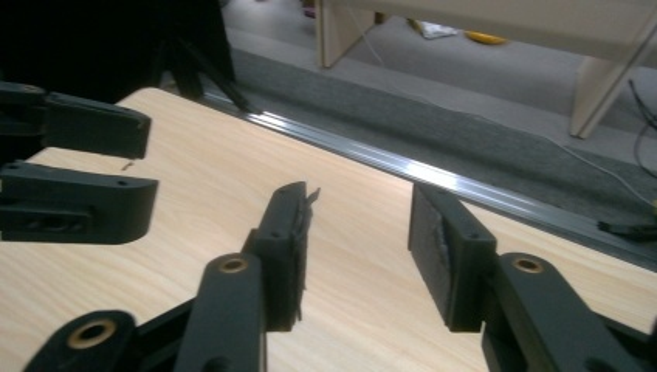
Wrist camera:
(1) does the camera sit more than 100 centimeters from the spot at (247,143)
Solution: nope
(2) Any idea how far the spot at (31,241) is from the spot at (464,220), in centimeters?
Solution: 12.3 centimeters
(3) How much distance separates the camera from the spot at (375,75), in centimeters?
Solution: 163.8 centimeters
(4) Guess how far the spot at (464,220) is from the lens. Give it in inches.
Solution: 3.0 inches
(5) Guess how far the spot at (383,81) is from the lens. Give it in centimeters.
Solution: 160.6 centimeters
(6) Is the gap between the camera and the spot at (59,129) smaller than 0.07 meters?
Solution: nope
